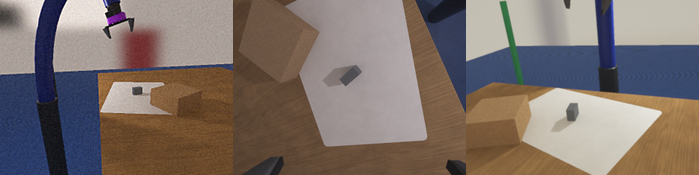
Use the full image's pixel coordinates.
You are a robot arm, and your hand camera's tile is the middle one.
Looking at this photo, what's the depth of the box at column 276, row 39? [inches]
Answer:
about 13in
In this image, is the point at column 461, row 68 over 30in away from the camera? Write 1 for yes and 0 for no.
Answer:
1
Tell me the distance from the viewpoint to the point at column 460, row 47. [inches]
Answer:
about 39in
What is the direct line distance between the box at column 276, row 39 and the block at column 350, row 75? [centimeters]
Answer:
about 19cm
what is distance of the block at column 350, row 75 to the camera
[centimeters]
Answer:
about 35cm
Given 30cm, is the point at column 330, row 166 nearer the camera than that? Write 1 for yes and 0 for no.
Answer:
0
